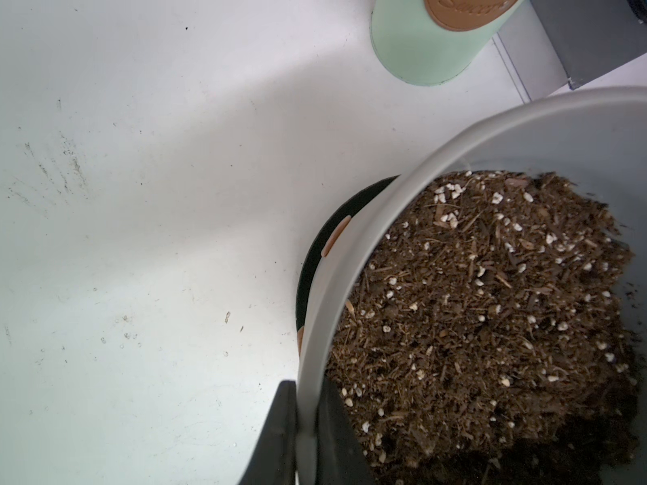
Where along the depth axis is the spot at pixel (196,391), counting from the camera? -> About 24.4 cm
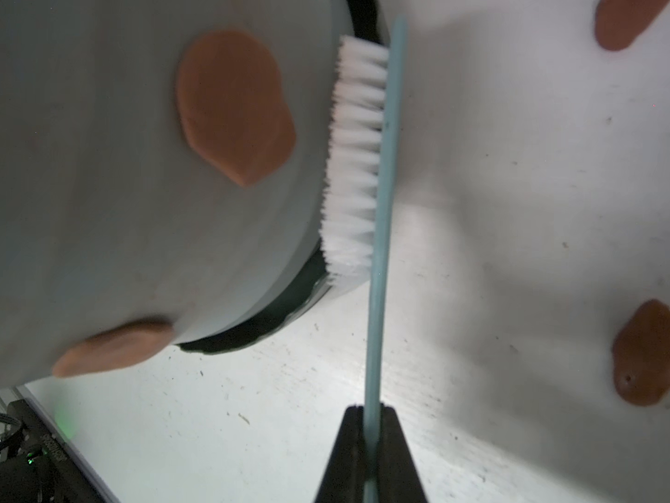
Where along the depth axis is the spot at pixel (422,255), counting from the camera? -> About 13.1 cm
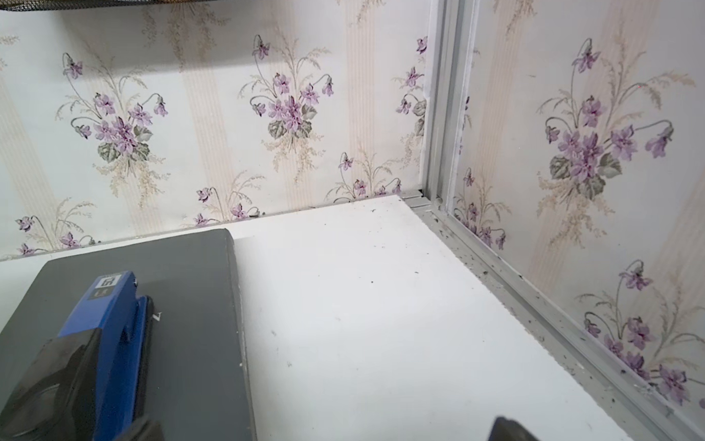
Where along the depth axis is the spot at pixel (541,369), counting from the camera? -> About 27.0 cm
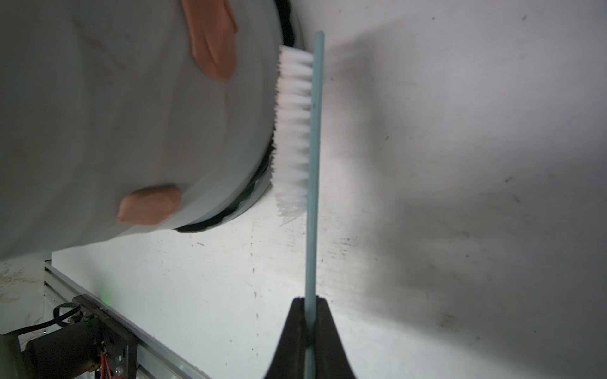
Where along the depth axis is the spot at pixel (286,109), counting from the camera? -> About 9.2 cm
